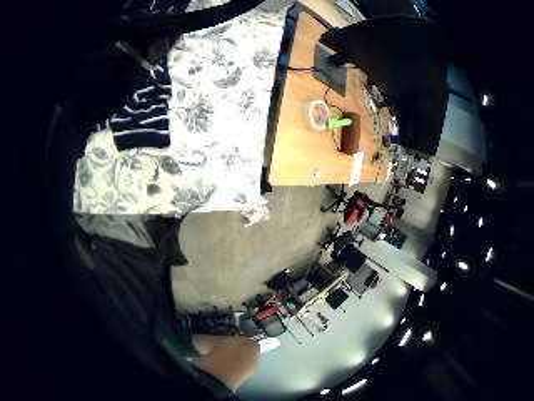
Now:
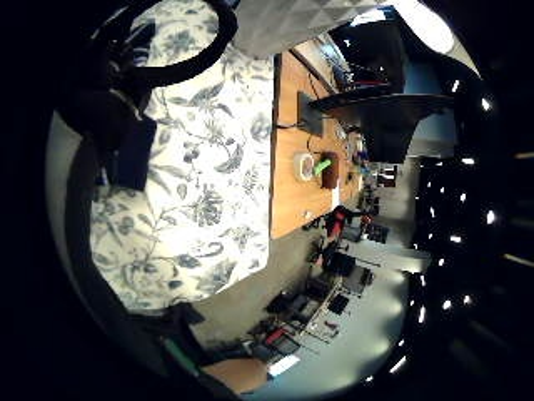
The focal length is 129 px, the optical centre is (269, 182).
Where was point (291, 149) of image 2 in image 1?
[303, 94]
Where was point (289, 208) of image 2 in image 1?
[296, 156]
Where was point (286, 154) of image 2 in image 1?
[297, 97]
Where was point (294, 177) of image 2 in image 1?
[304, 123]
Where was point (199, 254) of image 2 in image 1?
[181, 160]
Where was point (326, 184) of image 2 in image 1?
[344, 147]
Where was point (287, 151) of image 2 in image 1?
[299, 95]
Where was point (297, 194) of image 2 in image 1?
[307, 144]
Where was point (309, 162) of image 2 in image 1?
[323, 111]
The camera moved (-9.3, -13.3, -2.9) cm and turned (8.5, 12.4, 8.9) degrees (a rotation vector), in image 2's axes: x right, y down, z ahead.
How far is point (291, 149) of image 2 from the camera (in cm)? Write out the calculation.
In image 1: (303, 94)
Lens distortion: too large to triangulate
Depth ≈ 45.6 cm
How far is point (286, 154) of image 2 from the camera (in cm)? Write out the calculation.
In image 1: (297, 97)
Lens distortion: too large to triangulate
Depth ≈ 43.8 cm
